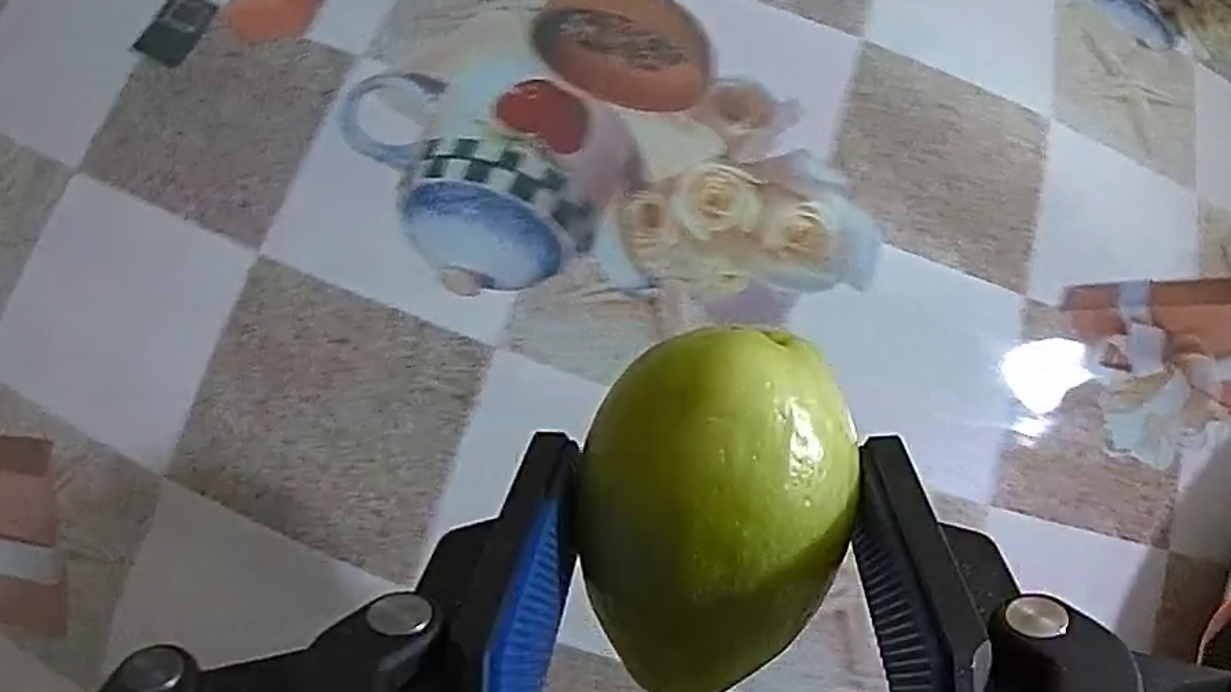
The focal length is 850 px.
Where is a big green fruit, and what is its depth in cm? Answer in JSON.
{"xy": [718, 483], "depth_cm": 9.5}
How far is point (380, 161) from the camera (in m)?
0.208
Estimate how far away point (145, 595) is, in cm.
15.4
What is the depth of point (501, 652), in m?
0.069
